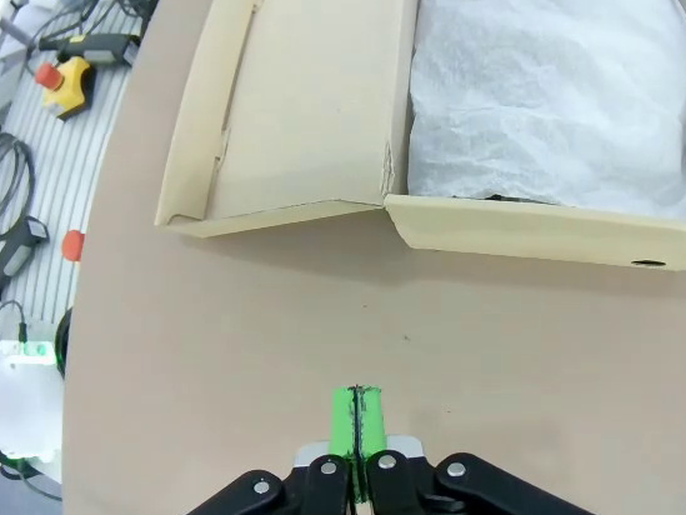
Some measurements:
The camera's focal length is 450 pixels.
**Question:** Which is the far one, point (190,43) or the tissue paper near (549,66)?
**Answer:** It's point (190,43).

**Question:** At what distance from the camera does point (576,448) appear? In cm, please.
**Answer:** The depth is 28 cm.

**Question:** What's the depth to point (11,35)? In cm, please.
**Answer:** Depth: 83 cm.

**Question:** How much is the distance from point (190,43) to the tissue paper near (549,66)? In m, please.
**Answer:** That's roughly 0.37 m.

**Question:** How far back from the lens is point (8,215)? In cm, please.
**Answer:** The depth is 67 cm.

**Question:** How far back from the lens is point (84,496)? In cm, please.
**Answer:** It's roughly 38 cm from the lens.

